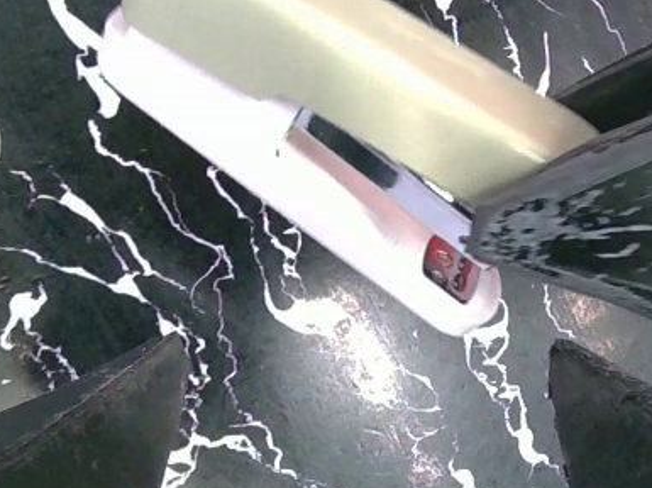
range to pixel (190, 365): 24.8 cm.
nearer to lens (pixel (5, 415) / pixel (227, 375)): Pixel (5, 415).
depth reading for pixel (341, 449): 26.3 cm.
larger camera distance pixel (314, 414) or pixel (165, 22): Pixel (314, 414).
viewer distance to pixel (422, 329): 27.3 cm.
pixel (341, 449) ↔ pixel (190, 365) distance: 7.0 cm.
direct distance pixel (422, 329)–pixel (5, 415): 19.4 cm.
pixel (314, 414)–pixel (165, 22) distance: 17.3 cm.
